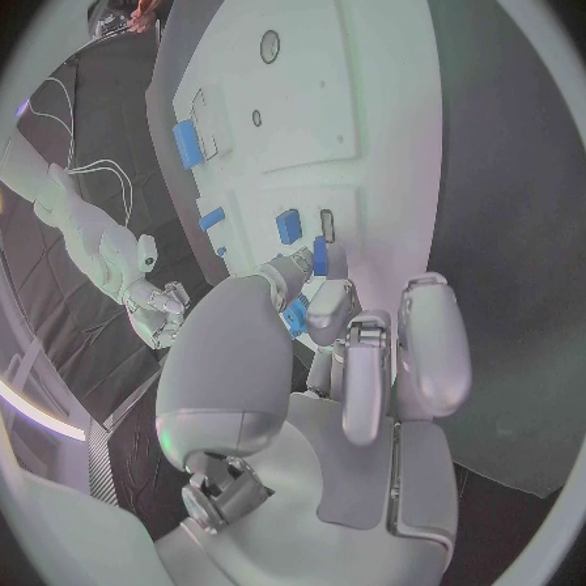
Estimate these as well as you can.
What's the z-distance of the point at 242,177 from the camera in metres?
0.192
the point at 436,130 or the point at 420,246 nearer to camera
point at 436,130
The point at 381,190 is how far from the camera in metres?
0.099
So how far away from us is the point at 313,175 in this picture in metres?
0.129
Out of the point at 260,236 and the point at 280,149, which is closer in?
point at 280,149
What's the 3D distance the point at 381,190 to the point at 420,246 in metres?
0.039
